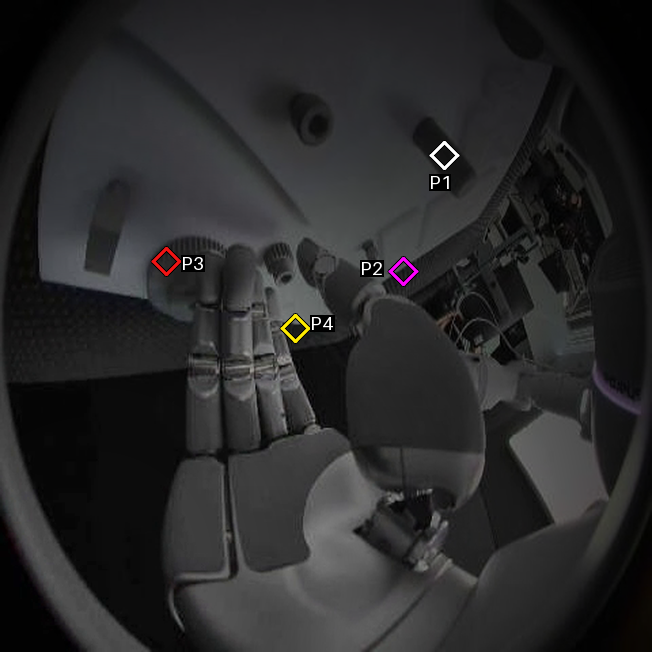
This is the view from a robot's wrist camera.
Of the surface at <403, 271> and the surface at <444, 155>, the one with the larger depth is the surface at <403, 271>.
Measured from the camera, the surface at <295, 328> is 33.8cm away.
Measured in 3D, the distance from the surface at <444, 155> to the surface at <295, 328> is 30.4cm.
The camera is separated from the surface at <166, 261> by 8.2cm.
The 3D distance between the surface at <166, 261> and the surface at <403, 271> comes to 37.7cm.
